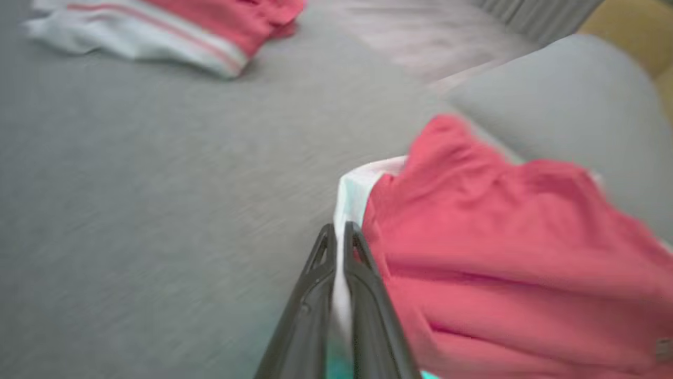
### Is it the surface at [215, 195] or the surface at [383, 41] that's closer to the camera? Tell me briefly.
The surface at [215, 195].

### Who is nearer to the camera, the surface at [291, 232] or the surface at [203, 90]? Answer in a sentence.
The surface at [291, 232] is the nearer one.

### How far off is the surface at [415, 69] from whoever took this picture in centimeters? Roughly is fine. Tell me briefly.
Estimated at 145 cm.

